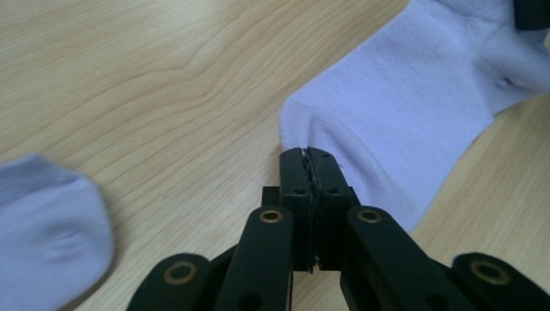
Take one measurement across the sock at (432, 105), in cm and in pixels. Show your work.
True size ≈ 8.7 cm
Opposite edges: (366, 41), (470, 143)
Size in pixels = √((470 - 366)² + (143 - 41)²) = 146 px
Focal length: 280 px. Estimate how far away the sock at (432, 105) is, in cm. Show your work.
Depth = focal length × true size / size in pixels = 280 × 8.7 / 146 = 16.7 cm
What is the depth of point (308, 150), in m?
0.11
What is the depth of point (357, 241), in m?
0.07
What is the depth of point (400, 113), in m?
0.16
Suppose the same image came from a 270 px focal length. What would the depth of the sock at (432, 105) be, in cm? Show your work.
Depth = focal length × true size / size in pixels = 270 × 8.7 / 146 = 16.1 cm
